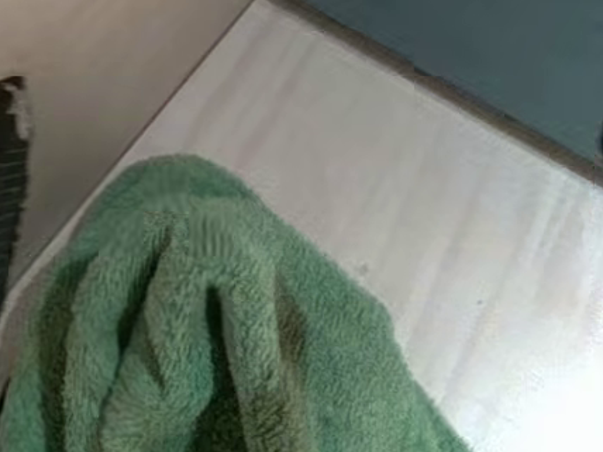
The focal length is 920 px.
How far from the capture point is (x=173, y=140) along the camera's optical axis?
0.313m

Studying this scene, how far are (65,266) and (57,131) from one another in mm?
36

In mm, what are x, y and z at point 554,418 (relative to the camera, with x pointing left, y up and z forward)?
(-76, -58, 292)

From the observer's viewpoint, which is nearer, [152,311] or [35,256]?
[152,311]

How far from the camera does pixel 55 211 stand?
0.280 metres

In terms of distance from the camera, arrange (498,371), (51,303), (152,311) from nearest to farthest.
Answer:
1. (152,311)
2. (51,303)
3. (498,371)

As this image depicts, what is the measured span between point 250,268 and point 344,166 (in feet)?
0.440

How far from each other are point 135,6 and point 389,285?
122 mm

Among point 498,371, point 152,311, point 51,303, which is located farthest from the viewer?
point 498,371

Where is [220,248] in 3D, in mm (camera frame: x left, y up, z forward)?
(17, -4, 191)

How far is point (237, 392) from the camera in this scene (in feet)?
0.649

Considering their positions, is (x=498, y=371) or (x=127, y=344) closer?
(x=127, y=344)

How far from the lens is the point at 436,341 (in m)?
0.296

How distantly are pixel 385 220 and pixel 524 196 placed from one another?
0.051m

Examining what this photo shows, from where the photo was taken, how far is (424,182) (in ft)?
1.051

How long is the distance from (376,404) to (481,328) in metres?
0.091

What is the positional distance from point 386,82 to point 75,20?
147mm

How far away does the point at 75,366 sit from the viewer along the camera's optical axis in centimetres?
21.2

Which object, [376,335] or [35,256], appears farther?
[35,256]

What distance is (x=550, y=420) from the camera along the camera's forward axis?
292 millimetres

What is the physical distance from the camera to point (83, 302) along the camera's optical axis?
0.213 m

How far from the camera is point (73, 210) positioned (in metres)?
0.291

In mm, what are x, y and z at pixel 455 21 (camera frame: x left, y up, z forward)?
(-50, 67, 302)
